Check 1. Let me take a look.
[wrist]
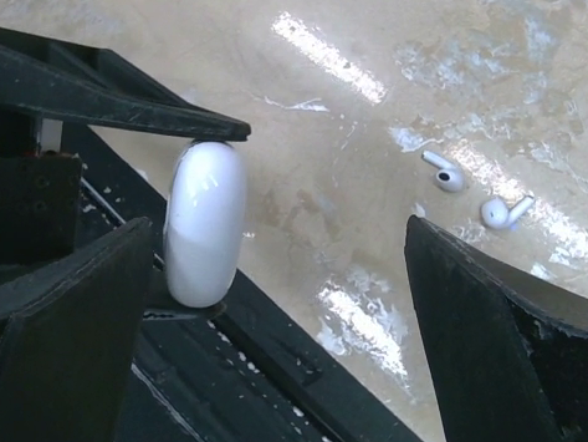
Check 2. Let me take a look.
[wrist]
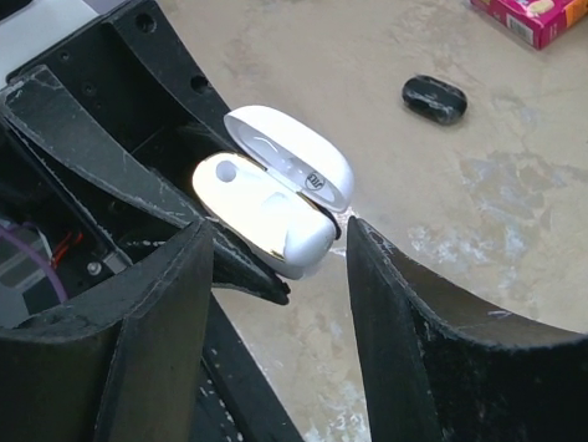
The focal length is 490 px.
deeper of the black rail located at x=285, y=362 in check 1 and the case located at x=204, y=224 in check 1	the black rail
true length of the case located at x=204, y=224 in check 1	5 cm
